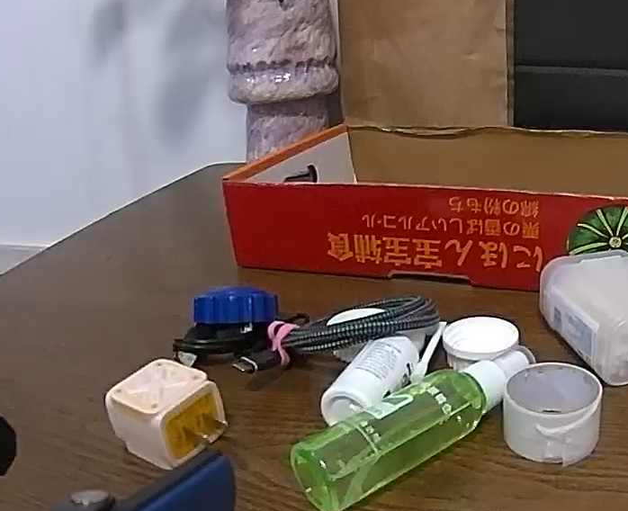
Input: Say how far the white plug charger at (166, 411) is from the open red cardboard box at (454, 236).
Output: ~23.3 cm
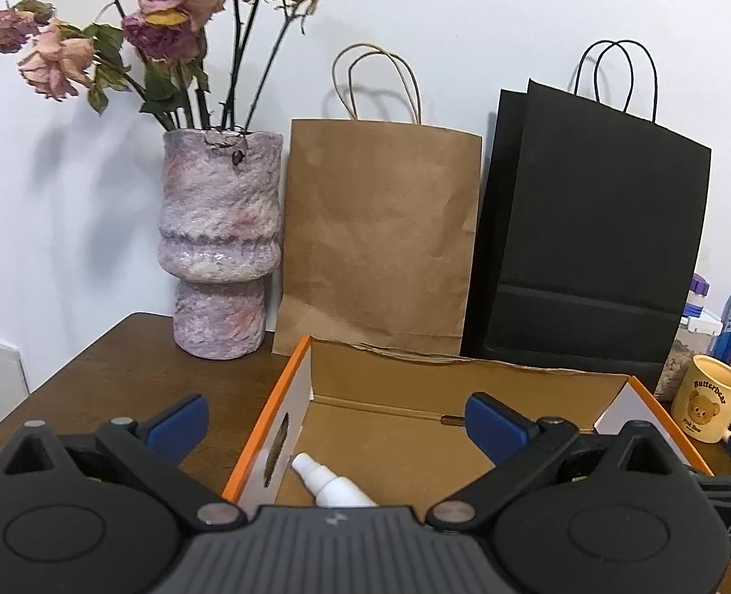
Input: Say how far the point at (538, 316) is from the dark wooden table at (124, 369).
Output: ~43.4 cm
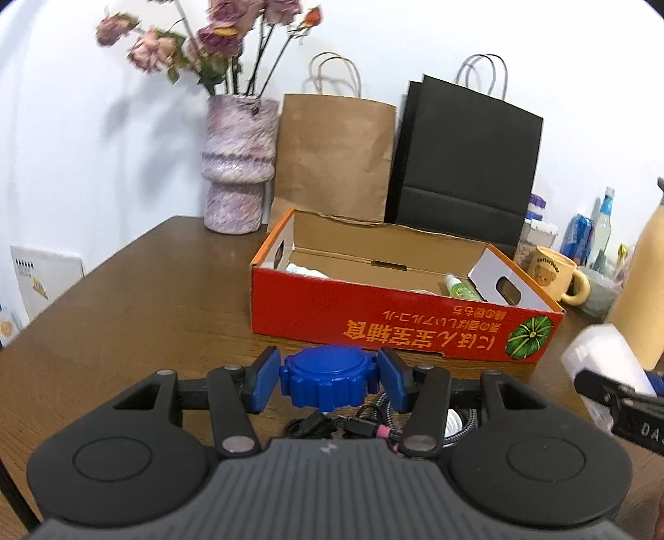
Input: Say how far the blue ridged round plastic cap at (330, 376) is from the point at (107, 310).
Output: ~28.4 cm
